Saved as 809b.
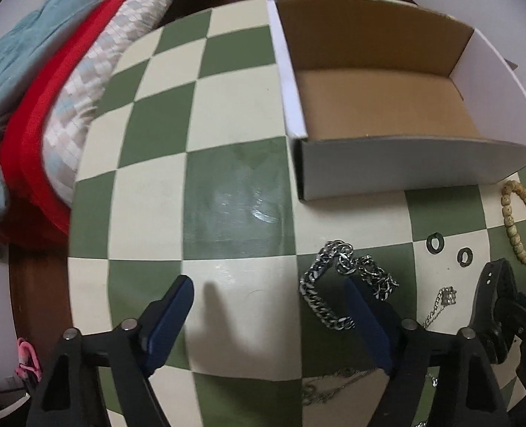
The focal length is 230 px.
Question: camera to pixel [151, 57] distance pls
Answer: Approximately 8.3 inches.

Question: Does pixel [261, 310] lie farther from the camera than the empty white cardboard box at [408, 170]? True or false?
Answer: True.

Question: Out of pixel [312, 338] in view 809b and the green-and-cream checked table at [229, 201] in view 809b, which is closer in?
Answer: Should be pixel [312, 338] in view 809b.

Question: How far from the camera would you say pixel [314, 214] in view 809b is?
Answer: Somewhere near 5.4 inches.

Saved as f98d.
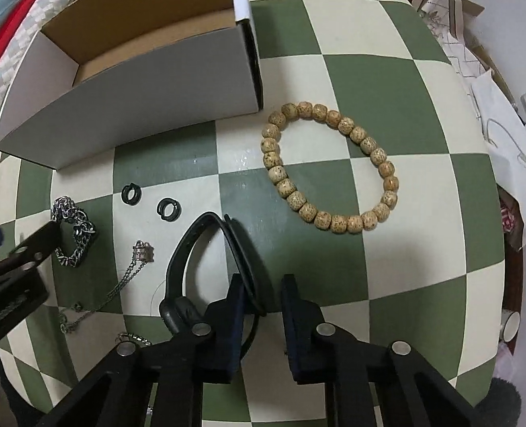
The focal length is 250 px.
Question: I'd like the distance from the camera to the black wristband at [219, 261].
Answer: Its depth is about 5.2 inches.

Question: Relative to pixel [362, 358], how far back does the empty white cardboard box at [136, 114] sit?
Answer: 2.1 inches farther.

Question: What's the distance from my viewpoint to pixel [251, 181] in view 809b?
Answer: Around 5.8 inches.

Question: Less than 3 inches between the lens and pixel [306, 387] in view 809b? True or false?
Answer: False.

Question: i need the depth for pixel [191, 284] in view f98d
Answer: Looks like 5.2 inches.

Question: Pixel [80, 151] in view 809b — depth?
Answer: 8.4 inches, roughly.

